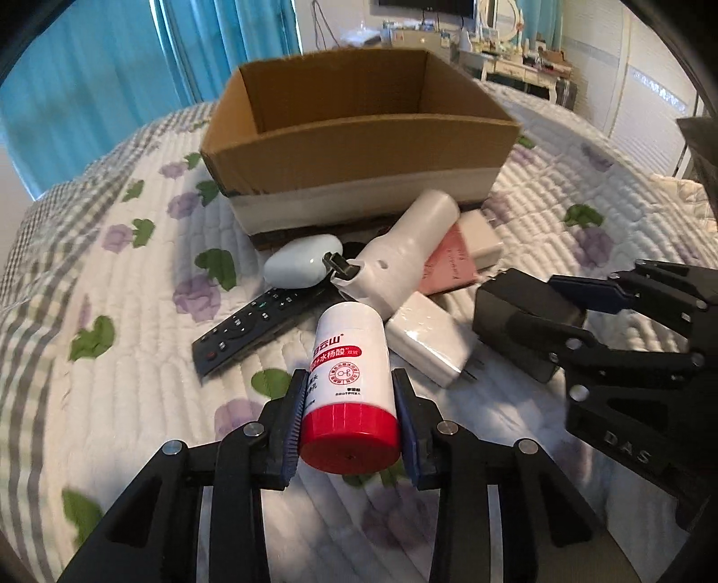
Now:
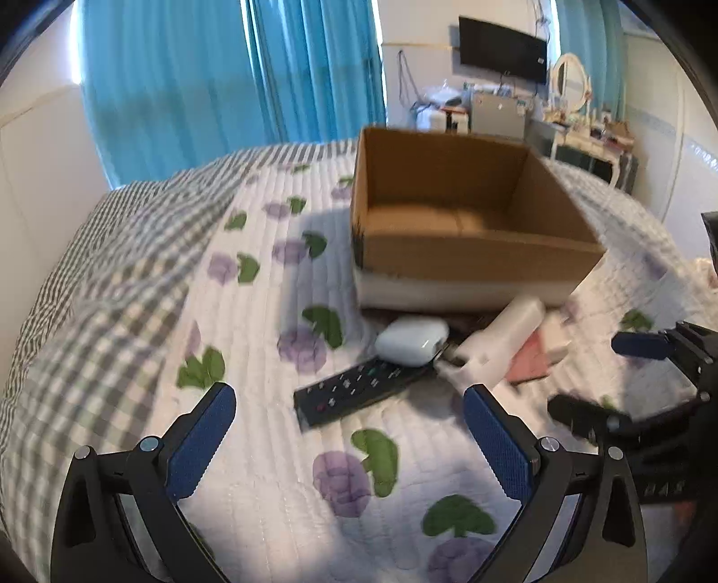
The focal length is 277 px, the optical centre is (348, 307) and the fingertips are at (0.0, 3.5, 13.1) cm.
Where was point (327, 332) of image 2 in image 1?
[221, 275]
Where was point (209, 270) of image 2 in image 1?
[105, 243]
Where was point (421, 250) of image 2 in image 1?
[282, 154]
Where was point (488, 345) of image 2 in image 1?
[388, 249]
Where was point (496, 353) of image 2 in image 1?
[399, 258]
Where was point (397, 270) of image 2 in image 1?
[264, 185]
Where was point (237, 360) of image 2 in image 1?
[129, 323]
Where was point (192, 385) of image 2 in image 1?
[82, 357]
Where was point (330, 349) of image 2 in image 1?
[224, 291]
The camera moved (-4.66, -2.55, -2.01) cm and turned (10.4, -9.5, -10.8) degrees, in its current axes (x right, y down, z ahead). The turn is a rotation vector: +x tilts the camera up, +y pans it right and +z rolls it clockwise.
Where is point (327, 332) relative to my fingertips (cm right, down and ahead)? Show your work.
Match in image 1: (221, 275)
Lens distortion: too large to triangulate
Estimated depth ≈ 24.4 cm
Right of the camera = (x − centre x) × depth / focal length = (327 − 348) × 24.4 / 277 = -1.8 cm
Down from the camera = (y − centre y) × depth / focal length = (332 − 307) × 24.4 / 277 = 2.2 cm
Offset = (right, down, depth) − fingertips = (-1.8, 2.2, 24.4) − (0.0, 3.5, 13.1) = (-1.8, -1.3, 11.3) cm
Between the fingers? no
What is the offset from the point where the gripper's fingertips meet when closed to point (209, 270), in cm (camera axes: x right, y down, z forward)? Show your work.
Match in image 1: (105, 243)
Lens distortion: too large to triangulate
Estimated depth ≈ 23.7 cm
Right of the camera ≈ -13.1 cm
Down from the camera ≈ -3.5 cm
Offset = (right, down, depth) − fingertips = (-13.1, -3.5, 23.7) − (0.0, 3.5, 13.1) = (-13.1, -7.0, 10.6) cm
Between the fingers? no
